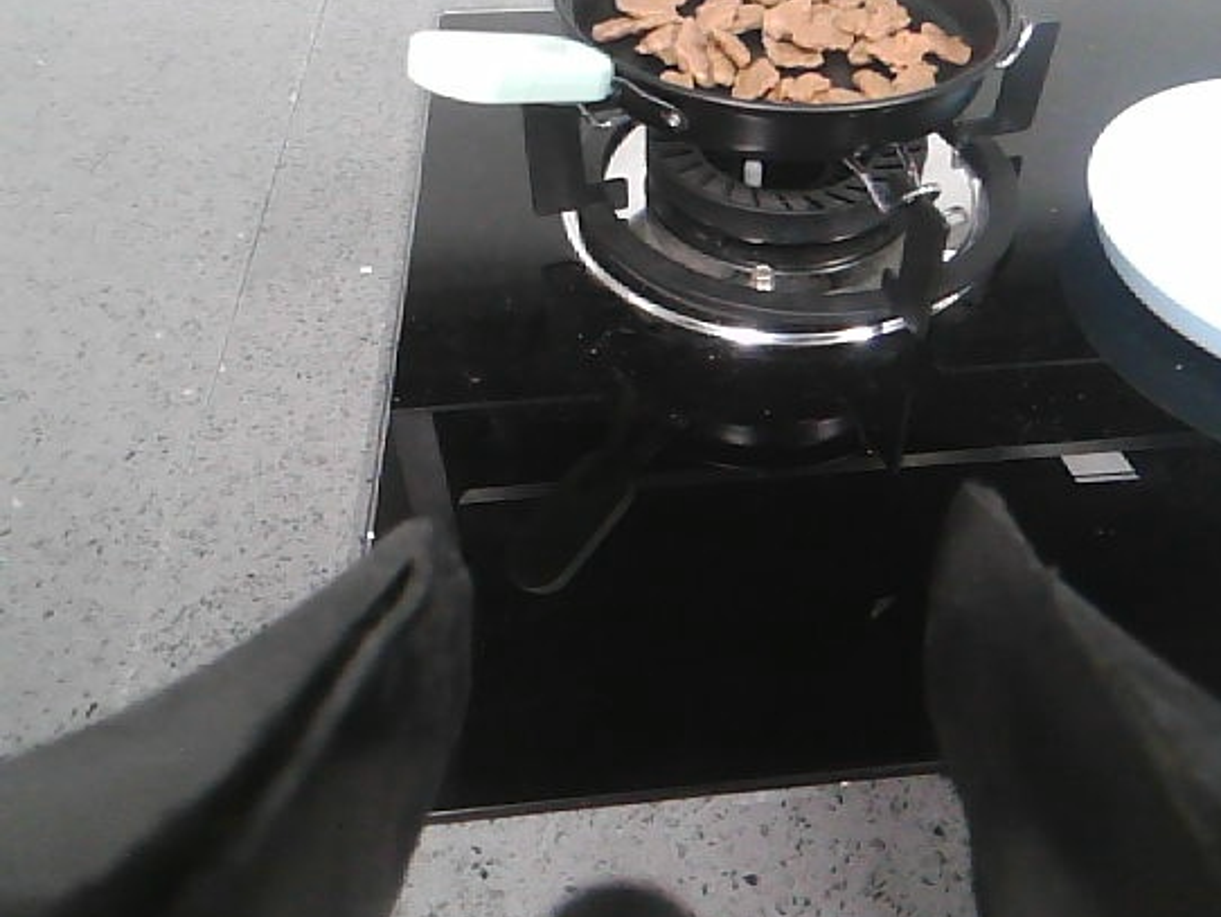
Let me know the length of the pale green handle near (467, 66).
6.0 cm.

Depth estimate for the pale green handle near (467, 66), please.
29.1 cm.

